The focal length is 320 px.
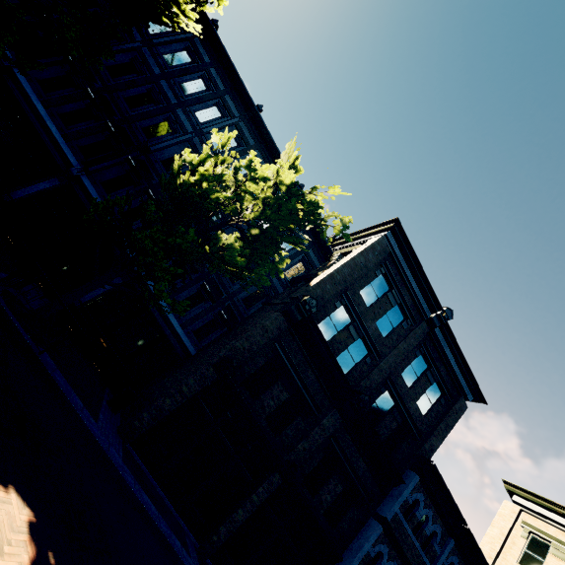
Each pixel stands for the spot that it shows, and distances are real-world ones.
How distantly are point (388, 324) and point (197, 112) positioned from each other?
1521cm

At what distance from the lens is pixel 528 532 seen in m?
17.9

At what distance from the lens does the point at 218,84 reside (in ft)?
57.0

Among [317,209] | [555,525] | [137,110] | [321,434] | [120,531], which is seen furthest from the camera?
[555,525]

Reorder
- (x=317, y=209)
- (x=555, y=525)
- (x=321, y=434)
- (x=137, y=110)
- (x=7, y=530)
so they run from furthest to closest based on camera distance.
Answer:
(x=555, y=525)
(x=137, y=110)
(x=321, y=434)
(x=317, y=209)
(x=7, y=530)

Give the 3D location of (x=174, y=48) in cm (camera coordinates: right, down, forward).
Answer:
(-579, -1256, 1655)

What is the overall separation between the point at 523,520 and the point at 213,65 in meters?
31.1

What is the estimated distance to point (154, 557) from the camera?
7.49 metres

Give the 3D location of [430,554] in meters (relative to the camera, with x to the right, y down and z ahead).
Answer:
(6.99, 12.77, 15.25)

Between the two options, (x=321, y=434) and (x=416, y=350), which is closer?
(x=321, y=434)

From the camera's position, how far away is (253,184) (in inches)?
365

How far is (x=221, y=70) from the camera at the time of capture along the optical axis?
1740 cm

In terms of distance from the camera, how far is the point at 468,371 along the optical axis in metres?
17.7

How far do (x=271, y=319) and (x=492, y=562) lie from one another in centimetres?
1847

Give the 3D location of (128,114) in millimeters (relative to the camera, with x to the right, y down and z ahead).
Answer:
(-7540, -8264, 15311)

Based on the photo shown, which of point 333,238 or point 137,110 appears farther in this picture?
point 333,238

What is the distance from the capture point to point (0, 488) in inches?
160

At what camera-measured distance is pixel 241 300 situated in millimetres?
17031

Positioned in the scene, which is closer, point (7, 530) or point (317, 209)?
point (7, 530)

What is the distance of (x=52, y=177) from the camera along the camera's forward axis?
535 inches

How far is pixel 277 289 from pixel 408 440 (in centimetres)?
1016

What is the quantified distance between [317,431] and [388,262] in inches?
349

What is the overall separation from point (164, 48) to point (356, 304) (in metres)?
16.7
